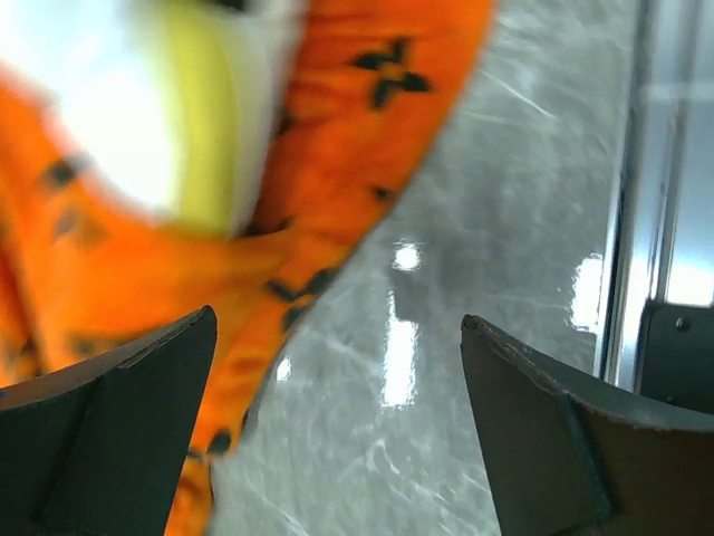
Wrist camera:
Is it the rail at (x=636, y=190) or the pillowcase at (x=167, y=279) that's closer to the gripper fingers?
The pillowcase.

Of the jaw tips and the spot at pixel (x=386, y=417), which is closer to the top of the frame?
The jaw tips.

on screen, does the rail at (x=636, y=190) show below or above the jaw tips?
Above.

